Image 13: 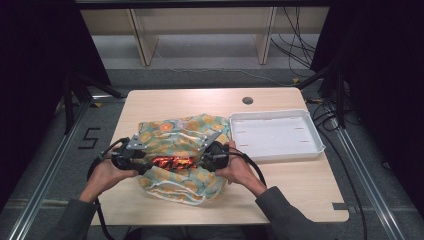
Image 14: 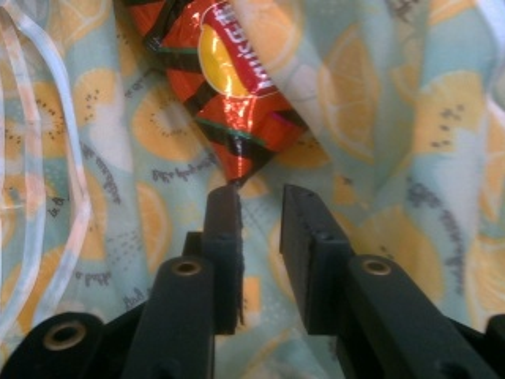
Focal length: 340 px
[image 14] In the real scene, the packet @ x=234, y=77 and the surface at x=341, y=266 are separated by 8.9 cm, point to point.
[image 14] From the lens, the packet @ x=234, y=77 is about 13.5 cm away.
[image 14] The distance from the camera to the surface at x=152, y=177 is 17.0 cm.
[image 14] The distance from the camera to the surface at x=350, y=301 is 6.8 cm.
